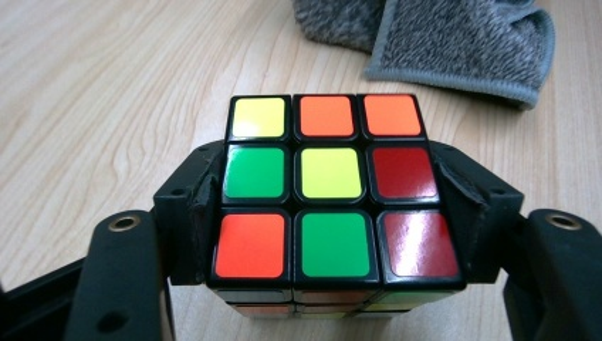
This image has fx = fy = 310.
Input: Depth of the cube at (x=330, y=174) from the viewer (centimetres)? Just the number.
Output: 8.7
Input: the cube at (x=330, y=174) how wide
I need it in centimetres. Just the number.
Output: 6.1
